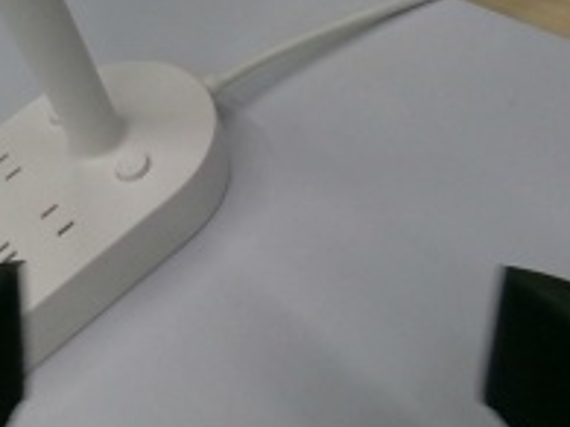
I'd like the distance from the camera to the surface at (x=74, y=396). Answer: 227 millimeters
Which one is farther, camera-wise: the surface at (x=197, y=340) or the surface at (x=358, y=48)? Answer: the surface at (x=358, y=48)
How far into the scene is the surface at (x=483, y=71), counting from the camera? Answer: 299 millimeters
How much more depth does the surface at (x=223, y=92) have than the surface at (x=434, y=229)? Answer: 68 millimeters
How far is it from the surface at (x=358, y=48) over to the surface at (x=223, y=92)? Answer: 69 millimeters
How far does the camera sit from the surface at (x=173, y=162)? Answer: 252 millimeters
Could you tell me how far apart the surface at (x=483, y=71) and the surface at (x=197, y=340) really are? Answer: 174 millimeters
